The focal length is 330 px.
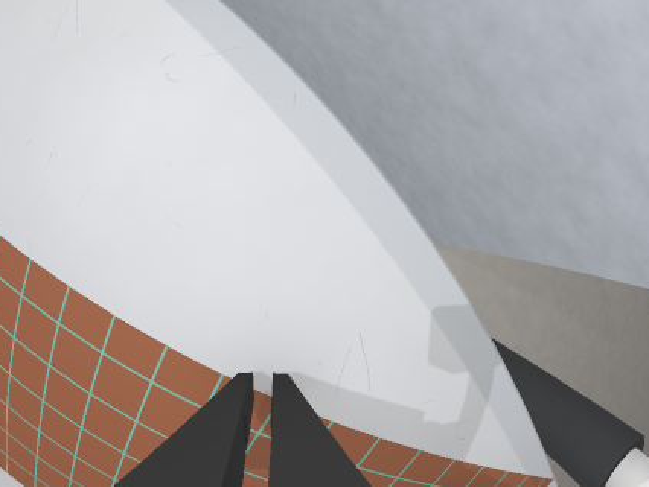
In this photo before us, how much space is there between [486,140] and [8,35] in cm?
61.3

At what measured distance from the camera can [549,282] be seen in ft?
3.941

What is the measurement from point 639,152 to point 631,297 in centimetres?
183.4

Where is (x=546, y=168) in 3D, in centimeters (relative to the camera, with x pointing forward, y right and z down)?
(40.6, 32.9, -11.1)

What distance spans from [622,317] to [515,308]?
93.7cm

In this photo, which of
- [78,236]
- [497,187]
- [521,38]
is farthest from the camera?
[497,187]

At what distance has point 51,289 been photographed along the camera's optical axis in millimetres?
139

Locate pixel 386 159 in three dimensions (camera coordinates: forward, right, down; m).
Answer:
(0.940, 0.184, -0.246)

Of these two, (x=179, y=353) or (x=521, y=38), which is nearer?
(x=179, y=353)

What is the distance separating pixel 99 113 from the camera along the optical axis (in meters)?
0.137

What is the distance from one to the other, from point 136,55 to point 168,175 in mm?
73

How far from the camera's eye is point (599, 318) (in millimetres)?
1277

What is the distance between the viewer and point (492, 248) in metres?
0.728

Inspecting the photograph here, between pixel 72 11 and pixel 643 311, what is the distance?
2.532 meters

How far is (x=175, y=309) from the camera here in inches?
5.92

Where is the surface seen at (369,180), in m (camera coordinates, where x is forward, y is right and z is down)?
(0.158, 0.022, -0.031)

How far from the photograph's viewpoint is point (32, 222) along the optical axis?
0.135 m

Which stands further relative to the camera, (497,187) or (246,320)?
(497,187)

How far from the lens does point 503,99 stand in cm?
39.2

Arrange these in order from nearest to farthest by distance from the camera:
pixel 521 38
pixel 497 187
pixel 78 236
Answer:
pixel 78 236 < pixel 521 38 < pixel 497 187

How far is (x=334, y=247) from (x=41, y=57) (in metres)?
0.214

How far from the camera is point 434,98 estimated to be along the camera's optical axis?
53.1 centimetres
